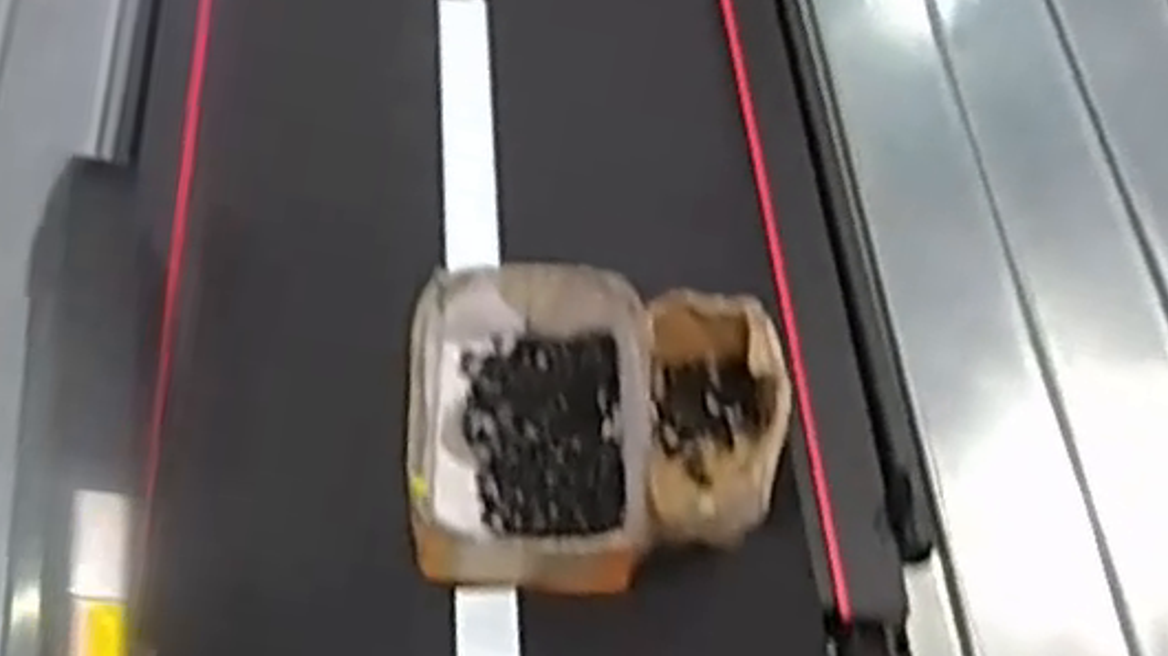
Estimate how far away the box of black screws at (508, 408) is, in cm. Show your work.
Endpoints: (528, 265), (528, 592)
Actual span ≈ 20.0 cm
Span in the image = 592 − 265 = 327 px
Focal length ≈ 1340 px
Depth = focal length × actual span / span in the image = 1340 × 20.0 / 327 = 82.0 cm
